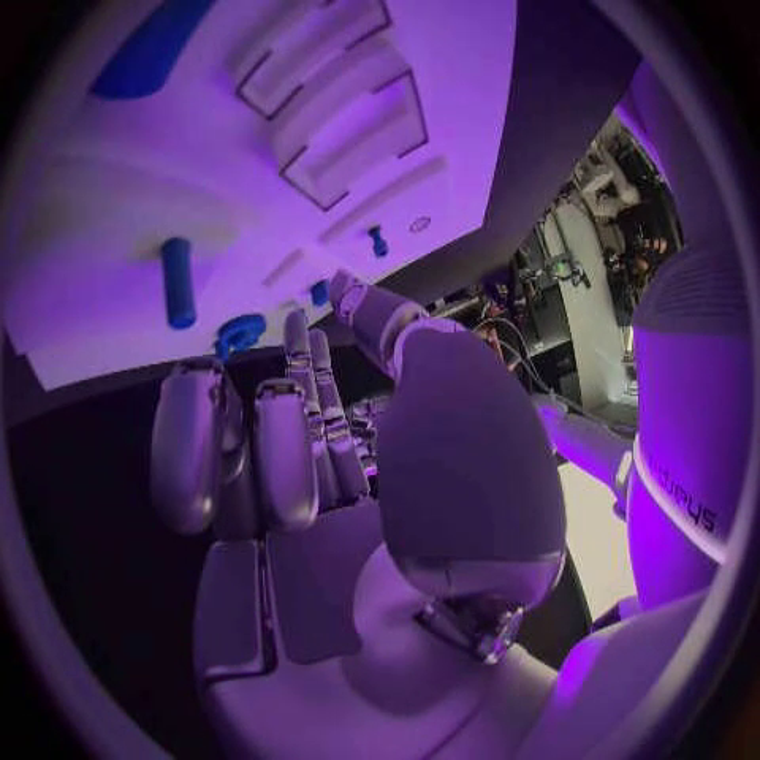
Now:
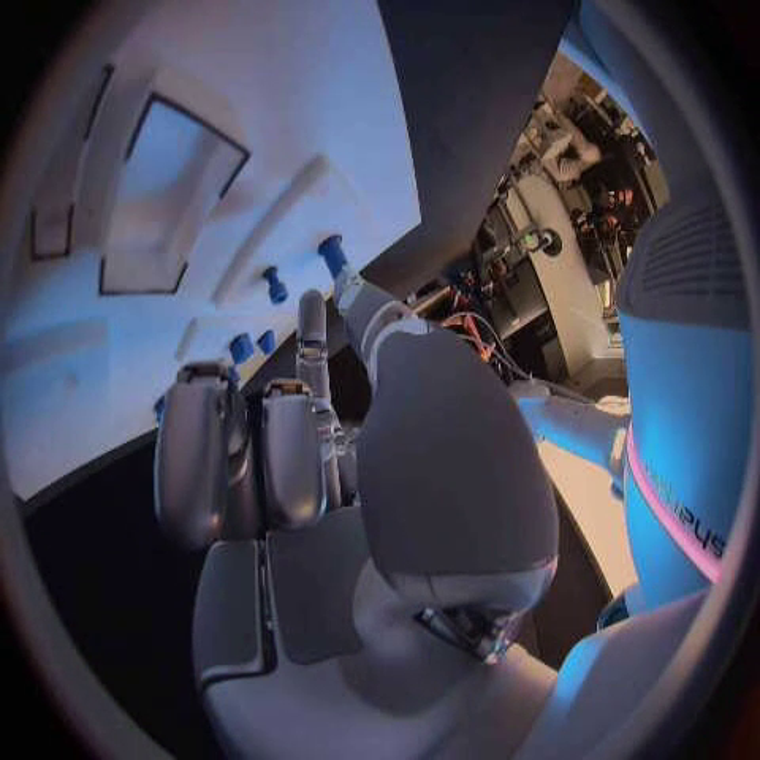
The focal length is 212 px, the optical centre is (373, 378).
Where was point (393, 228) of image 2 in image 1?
[460, 226]
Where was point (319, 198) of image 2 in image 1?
[428, 185]
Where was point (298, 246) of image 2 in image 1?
[400, 216]
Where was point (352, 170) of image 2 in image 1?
[455, 172]
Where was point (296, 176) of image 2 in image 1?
[423, 163]
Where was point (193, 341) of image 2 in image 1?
[286, 270]
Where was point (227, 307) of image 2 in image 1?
[328, 248]
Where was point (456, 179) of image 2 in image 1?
[515, 199]
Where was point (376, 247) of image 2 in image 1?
[443, 239]
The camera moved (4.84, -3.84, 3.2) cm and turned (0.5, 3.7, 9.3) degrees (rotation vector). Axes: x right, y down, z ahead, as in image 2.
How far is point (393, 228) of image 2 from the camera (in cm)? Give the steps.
Same point in image 1: (460, 226)
Lens distortion: too large to triangulate
Depth ≈ 20.6 cm
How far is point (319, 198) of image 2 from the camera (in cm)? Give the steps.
Same point in image 1: (428, 185)
Lens distortion: too large to triangulate
Depth ≈ 11.1 cm
